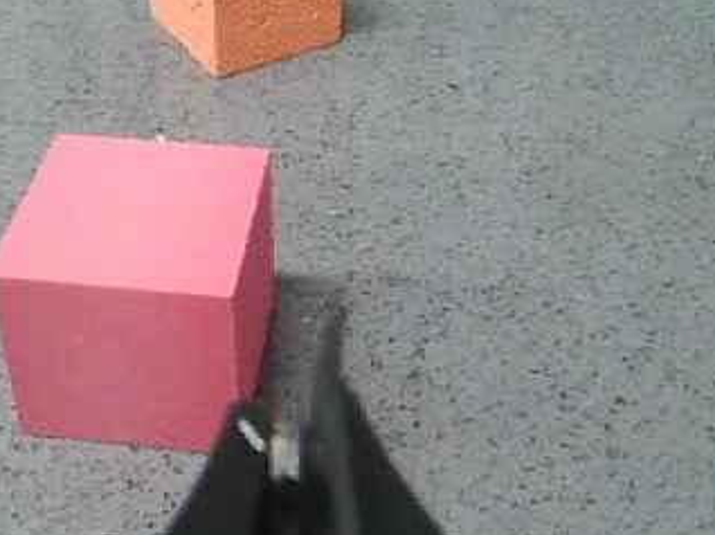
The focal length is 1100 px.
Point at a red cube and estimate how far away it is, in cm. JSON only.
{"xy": [133, 261], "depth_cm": 27.1}
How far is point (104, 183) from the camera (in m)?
0.297
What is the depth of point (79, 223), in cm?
28.3
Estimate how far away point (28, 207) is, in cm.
28.8
